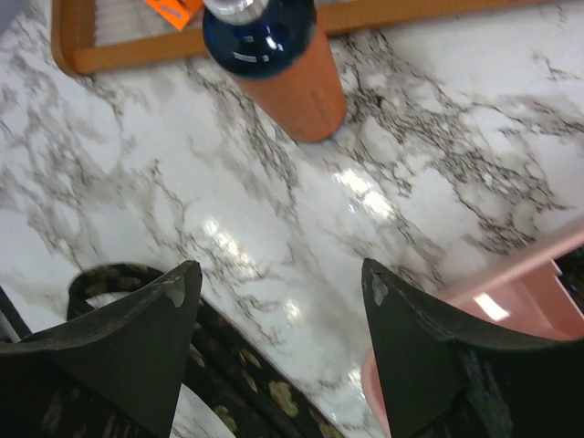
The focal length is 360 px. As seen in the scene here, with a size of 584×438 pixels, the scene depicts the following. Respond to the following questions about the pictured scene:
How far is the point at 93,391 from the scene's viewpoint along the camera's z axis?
71 millimetres

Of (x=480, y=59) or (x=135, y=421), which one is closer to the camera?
(x=135, y=421)

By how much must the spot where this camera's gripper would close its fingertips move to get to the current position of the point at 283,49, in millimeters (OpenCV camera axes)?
(1, -97, 11)

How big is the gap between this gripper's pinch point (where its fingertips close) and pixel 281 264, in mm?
148

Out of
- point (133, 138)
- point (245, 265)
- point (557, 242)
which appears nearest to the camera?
point (557, 242)

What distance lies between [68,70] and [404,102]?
302mm

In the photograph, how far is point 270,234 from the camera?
0.982 feet

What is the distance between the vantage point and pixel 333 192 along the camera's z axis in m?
0.287

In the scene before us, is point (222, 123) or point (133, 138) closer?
point (222, 123)

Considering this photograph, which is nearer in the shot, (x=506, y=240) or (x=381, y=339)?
(x=381, y=339)

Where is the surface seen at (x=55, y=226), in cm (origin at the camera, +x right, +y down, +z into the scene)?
(-24.2, 0.6, 35.9)

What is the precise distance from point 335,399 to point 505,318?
0.140 meters

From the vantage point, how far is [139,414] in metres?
0.091

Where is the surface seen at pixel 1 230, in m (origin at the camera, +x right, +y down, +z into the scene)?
(-0.312, 0.010, 0.377)

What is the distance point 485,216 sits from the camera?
0.845 feet

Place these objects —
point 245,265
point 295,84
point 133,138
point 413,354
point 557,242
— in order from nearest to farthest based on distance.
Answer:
1. point 413,354
2. point 295,84
3. point 557,242
4. point 245,265
5. point 133,138

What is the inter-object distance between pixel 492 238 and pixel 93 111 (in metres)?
0.375

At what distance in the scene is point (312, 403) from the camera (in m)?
0.284

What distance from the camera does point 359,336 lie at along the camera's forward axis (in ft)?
0.909

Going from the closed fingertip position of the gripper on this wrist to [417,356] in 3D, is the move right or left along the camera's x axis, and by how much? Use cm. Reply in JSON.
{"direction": "right", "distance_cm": 3.5}

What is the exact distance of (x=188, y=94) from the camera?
32.5 cm

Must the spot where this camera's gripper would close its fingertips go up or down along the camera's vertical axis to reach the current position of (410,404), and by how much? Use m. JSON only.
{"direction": "down", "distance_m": 0.028}

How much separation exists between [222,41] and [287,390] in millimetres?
250

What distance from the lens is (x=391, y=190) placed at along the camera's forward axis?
10.86 inches

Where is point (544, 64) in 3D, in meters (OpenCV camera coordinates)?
(0.178, -0.112, 0.252)

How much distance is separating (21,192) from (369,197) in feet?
1.174

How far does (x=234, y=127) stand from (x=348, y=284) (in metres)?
0.165
